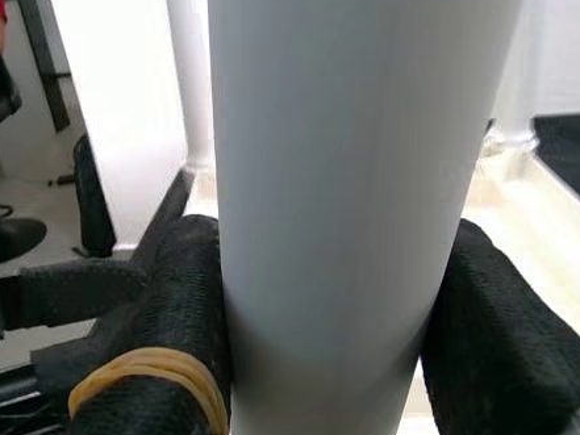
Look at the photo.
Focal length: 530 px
**Question:** At what distance from the camera does the leg @ 350,170 appear, in cm? Use a full sentence.
**Answer:** In this image, the depth of the leg @ 350,170 is roughly 5.7 cm.

**Question:** what depth is the spot at pixel 233,308 at
Give it in cm. Use a full sentence.
**Answer:** Relative to the camera, the spot at pixel 233,308 sits at a depth of 7.3 cm.

**Question:** Looking at this photo, what's the depth of the spot at pixel 391,229, in cm? Use a full sentence.
**Answer:** The distance from the camera to the spot at pixel 391,229 comes out to 6.0 cm.

**Question:** How far back from the lens is the spot at pixel 336,246, in cm? Use a full sentence.
**Answer:** Along the camera's viewing axis, the spot at pixel 336,246 is 6.1 cm out.

